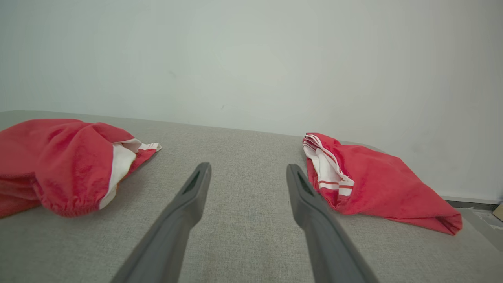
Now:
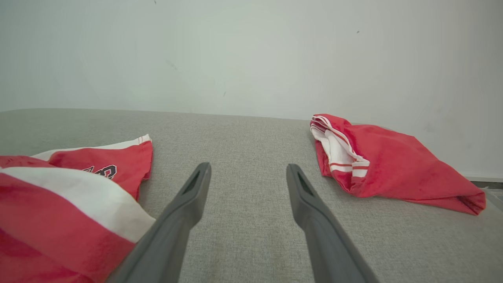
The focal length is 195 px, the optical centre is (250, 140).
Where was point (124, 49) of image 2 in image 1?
[127, 58]
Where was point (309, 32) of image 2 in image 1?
[306, 54]
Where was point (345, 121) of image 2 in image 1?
[335, 140]
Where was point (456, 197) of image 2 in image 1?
[435, 217]
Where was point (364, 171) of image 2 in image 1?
[349, 190]
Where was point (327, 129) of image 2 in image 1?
[318, 148]
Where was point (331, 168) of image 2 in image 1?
[320, 185]
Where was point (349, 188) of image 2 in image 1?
[335, 205]
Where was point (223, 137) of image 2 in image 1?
[219, 150]
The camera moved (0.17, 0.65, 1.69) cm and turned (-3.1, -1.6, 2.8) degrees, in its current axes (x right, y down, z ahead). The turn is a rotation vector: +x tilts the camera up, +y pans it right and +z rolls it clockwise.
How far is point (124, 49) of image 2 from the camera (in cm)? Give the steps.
Match in image 1: (127, 58)
Lens distortion: small
Corrected for the turn = (127, 58) rotated by (3.1, 1.6, -2.8) degrees = (128, 53)
Disparity in x = 128 − 124 = 4 px, too small to triangulate
Estimated depth ≈ 58.0 cm
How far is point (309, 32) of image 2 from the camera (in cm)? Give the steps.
Match in image 1: (306, 54)
Lens distortion: small
Corrected for the turn = (306, 54) rotated by (3.1, 1.6, -2.8) degrees = (309, 37)
Disparity in y = 37 − 32 = 5 px, too small to triangulate
Estimated depth ≈ 53.9 cm
